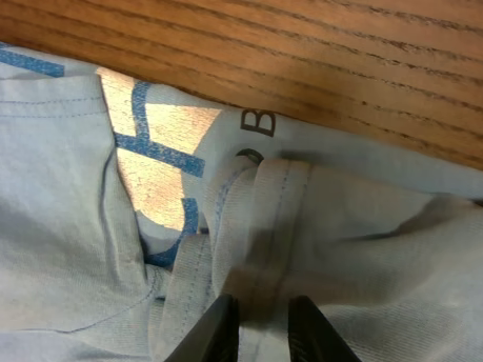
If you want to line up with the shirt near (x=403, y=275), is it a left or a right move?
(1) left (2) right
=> 2
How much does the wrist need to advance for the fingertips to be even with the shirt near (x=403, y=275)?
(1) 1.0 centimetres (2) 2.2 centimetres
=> 2
